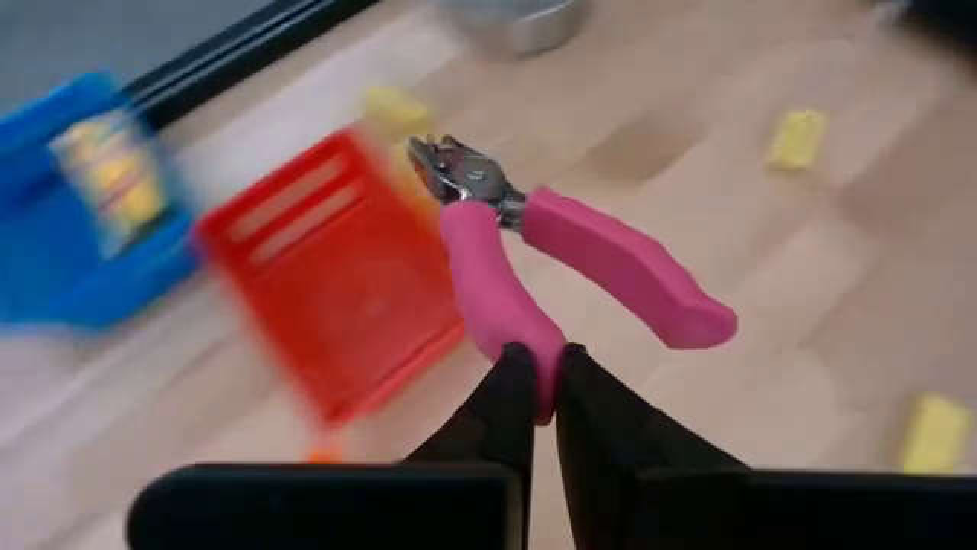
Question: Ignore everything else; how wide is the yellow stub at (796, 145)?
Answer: Roughly 3.0 cm.

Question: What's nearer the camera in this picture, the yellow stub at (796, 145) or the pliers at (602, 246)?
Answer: The pliers is the nearer one.

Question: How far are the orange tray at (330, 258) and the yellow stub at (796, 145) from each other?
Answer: The distance is about 34.3 cm.

